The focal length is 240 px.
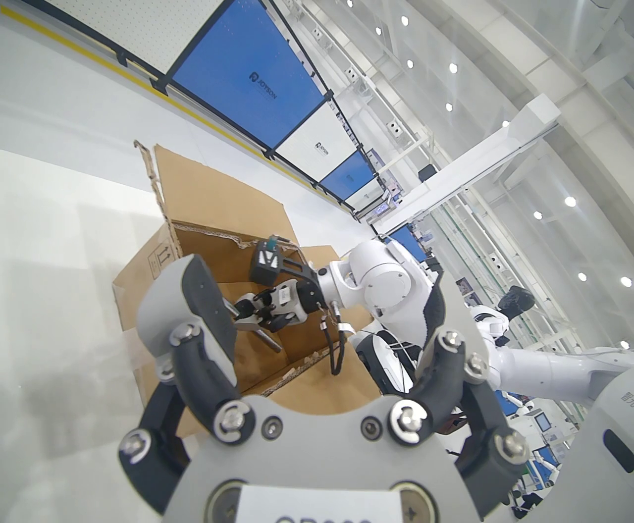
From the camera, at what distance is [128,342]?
314 mm

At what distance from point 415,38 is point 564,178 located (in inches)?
212.29

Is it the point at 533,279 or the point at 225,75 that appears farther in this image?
the point at 533,279

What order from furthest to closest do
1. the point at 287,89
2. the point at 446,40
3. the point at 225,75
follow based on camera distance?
the point at 446,40 → the point at 287,89 → the point at 225,75

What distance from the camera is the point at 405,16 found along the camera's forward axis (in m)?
5.875

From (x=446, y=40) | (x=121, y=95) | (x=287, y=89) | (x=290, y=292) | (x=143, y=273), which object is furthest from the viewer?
(x=446, y=40)

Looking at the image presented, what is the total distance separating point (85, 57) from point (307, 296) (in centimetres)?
230.1

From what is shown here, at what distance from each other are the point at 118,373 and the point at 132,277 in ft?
0.409

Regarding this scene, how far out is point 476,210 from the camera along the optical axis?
263.54 inches

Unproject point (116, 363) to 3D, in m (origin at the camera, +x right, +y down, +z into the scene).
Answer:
(-0.269, 0.133, 0.291)

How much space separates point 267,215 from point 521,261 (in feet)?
26.573

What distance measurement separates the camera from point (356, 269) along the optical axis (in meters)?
0.363

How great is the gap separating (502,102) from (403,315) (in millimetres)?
8092

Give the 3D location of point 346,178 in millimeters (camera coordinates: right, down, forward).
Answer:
(461, -1629, 4636)

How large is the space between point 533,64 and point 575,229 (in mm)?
4210

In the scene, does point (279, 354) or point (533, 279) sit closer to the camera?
point (279, 354)

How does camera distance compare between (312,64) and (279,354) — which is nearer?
(279,354)

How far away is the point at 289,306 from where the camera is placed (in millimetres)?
360

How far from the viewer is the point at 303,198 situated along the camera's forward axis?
355.0cm

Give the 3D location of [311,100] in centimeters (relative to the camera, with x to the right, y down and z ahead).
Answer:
(-14.2, -189.9, 274.0)

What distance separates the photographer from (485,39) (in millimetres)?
5296

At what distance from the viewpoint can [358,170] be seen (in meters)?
4.541

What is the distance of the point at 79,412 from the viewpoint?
0.780 ft
